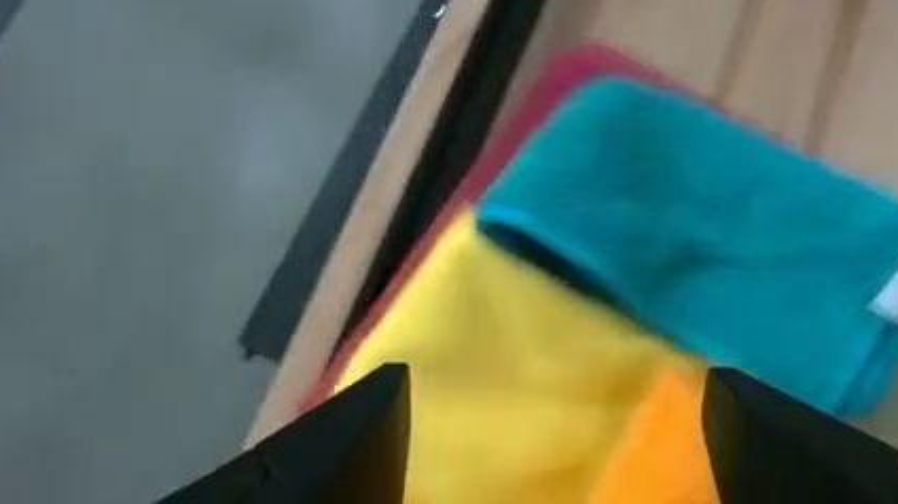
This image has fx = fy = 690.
Hey, is the teal cloth at (704, 229) within 0.3 meters of your fingertips right now? Write 1 for yes and 0 for no.
1
